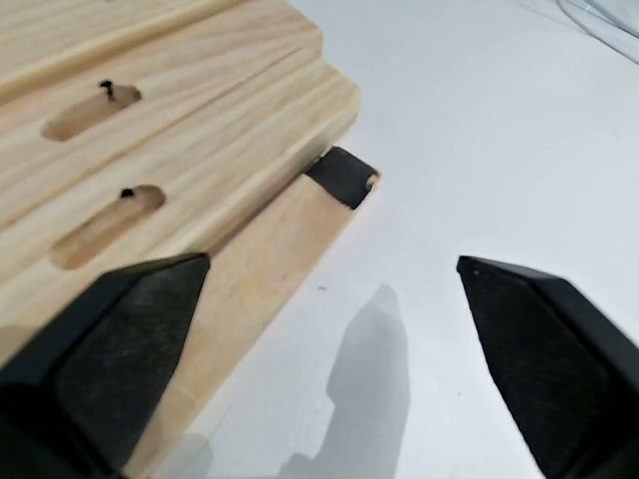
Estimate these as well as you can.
How far is the point at x=212, y=328 from where the picture was taken? A rough figure will do. Use a full sentence.
=> The camera's distance to the point at x=212, y=328 comes out to 4in.
distance camera the point at x=125, y=89
A rough figure will do. Use a full sentence.
=> Along the camera's viewing axis, the point at x=125, y=89 is 4in out.
Depth of the point at x=480, y=270 from the viewer? A rough figure will do. Use a full sentence.
=> Along the camera's viewing axis, the point at x=480, y=270 is 3in out.
Which is closer: the point at x=343, y=182, the point at x=97, y=135? Use a full sentence.
=> Looking at the point at x=343, y=182 and the point at x=97, y=135, what sits nearer the lens is the point at x=97, y=135.
What's the z-distance of the point at x=46, y=197 from the camera? A rough figure will do. Use a full sentence.
=> The point at x=46, y=197 appears at a camera distance of 3in.
How far back from the lens is the point at x=309, y=214? A rough figure will do. Use a full sentence.
=> In camera coordinates, the point at x=309, y=214 has a depth of 5in.
